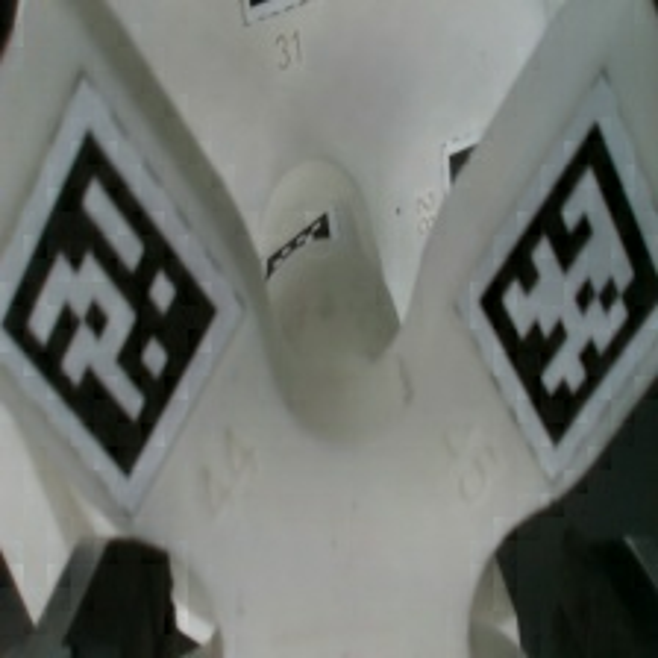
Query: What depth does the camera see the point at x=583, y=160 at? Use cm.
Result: 6.2 centimetres
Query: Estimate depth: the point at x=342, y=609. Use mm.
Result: 74 millimetres
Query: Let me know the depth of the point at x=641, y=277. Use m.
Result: 0.066 metres
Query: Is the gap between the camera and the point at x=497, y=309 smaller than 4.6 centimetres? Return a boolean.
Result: False
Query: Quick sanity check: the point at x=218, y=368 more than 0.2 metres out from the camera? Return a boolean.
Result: False
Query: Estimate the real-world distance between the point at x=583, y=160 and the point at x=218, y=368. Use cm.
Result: 5.1 centimetres
